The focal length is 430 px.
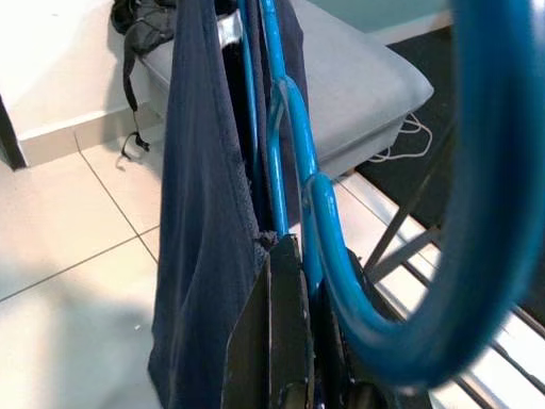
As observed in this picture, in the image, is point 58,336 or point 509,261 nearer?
point 509,261

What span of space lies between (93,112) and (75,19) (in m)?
0.250

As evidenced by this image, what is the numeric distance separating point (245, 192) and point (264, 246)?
0.78 inches

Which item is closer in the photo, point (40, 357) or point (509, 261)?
point (509, 261)

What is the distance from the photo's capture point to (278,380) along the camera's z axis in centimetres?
6.5

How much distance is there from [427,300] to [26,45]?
1093 mm

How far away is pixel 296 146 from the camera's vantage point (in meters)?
0.101

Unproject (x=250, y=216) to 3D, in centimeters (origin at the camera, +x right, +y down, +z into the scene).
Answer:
(-0.6, 0.4, 12.3)

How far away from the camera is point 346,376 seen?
0.220ft

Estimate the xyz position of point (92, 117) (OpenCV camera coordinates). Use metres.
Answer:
(-0.483, -0.232, 1.138)

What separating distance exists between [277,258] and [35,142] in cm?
117.3

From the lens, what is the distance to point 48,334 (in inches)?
34.31

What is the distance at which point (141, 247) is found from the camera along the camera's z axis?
1.036 meters

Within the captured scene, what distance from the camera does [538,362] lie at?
0.943m

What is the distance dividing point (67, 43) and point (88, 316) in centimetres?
62.0

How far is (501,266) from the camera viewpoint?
2.21 inches

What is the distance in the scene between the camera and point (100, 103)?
1.126 metres

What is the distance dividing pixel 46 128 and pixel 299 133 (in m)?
1.144

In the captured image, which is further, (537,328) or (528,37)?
(537,328)

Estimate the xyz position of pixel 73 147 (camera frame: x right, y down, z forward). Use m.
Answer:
(-0.540, -0.155, 1.159)

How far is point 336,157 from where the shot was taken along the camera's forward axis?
0.911 m
